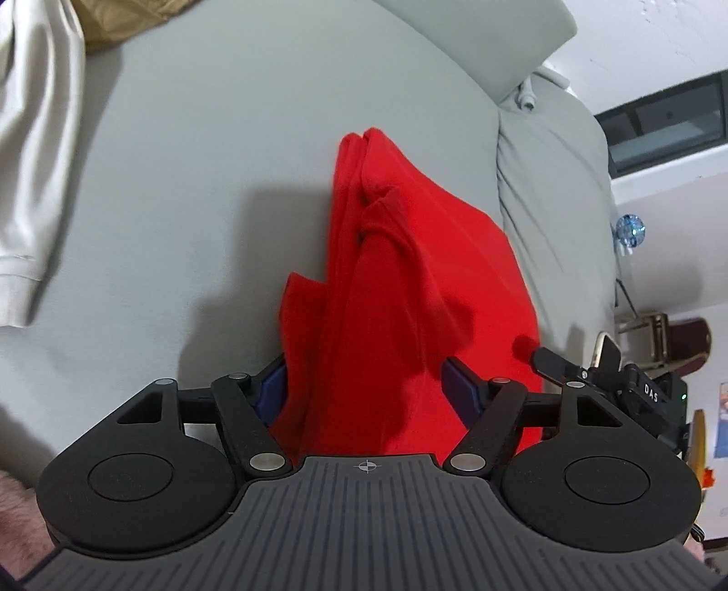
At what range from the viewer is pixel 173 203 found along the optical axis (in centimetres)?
15.0

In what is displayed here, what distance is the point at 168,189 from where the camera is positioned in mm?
149

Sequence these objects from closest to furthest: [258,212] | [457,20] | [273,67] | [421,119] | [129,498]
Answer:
1. [129,498]
2. [258,212]
3. [273,67]
4. [421,119]
5. [457,20]

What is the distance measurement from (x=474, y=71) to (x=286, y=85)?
42.2 cm

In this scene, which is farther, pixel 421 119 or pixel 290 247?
pixel 421 119

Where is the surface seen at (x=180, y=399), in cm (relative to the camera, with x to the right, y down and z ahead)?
(-5.7, 3.4, 8.5)

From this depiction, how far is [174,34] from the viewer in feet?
0.542

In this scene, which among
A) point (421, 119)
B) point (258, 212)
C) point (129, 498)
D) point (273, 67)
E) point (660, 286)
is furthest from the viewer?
point (660, 286)

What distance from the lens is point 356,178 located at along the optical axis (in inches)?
8.95

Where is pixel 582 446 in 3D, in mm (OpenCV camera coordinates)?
(47, 36, 59)

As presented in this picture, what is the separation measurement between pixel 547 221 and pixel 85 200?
519 millimetres

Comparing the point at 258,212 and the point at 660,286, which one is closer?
the point at 258,212

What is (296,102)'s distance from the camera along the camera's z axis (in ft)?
0.747

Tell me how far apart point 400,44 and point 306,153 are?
0.917 feet

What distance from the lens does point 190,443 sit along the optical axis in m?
0.061

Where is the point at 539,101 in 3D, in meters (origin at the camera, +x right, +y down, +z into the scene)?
(0.319, -0.350, 0.523)

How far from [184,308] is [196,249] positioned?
0.031 metres

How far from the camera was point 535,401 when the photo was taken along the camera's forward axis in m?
0.089

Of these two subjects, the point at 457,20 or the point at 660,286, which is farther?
the point at 660,286

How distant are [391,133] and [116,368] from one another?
0.285 meters

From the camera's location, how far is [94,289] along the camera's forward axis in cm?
11.7

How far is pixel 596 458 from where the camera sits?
0.054 m

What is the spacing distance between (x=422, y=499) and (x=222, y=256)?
0.504 feet
